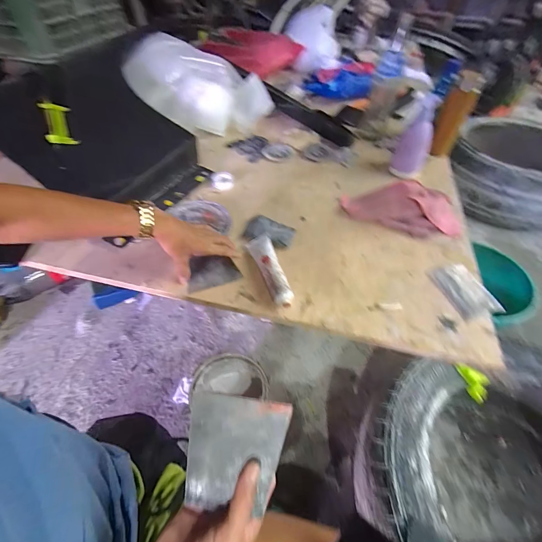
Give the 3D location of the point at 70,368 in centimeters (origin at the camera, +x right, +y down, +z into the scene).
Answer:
(-57.5, 27.9, 86.5)

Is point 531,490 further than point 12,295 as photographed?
No

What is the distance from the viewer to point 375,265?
2.008 ft

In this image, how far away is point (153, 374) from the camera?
851 millimetres

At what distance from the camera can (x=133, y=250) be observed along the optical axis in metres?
0.615

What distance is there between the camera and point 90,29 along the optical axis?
45.36 inches

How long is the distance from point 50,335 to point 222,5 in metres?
2.432

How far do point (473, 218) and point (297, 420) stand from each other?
115.8cm

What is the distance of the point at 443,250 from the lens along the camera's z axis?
645mm

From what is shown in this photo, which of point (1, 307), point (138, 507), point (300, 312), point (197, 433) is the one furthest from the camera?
point (1, 307)

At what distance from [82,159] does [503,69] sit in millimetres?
2409

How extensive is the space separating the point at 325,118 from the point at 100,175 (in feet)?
2.360

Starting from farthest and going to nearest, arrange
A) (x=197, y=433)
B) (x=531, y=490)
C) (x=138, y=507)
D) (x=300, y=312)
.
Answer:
1. (x=531, y=490)
2. (x=300, y=312)
3. (x=138, y=507)
4. (x=197, y=433)

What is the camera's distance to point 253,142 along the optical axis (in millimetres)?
914

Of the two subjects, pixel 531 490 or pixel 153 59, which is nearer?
pixel 531 490

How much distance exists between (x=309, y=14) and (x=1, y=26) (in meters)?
1.109

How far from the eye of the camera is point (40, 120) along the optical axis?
0.708 m

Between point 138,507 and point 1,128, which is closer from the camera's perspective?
point 138,507

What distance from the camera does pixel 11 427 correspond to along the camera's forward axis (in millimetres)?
220

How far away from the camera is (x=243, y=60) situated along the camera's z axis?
1.288m

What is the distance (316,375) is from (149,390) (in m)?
0.461

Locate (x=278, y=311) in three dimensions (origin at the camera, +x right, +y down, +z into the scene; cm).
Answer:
(1.4, 7.1, 53.1)

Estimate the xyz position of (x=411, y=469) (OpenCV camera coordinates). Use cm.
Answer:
(24.0, 33.9, 51.4)
